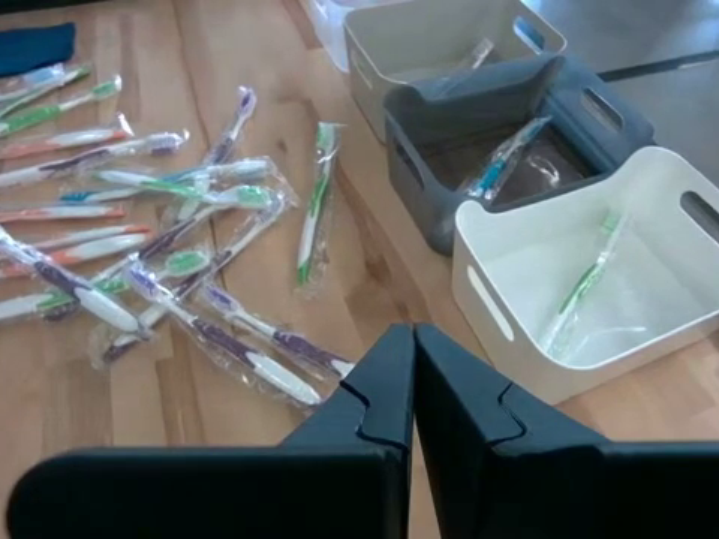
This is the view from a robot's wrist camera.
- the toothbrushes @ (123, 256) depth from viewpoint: 40.1 cm.
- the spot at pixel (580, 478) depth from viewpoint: 4.1 cm.
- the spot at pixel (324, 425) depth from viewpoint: 6.2 cm.
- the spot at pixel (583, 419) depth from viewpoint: 32.4 cm.
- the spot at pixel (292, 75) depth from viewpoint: 56.0 cm.
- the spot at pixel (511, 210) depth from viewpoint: 35.9 cm.
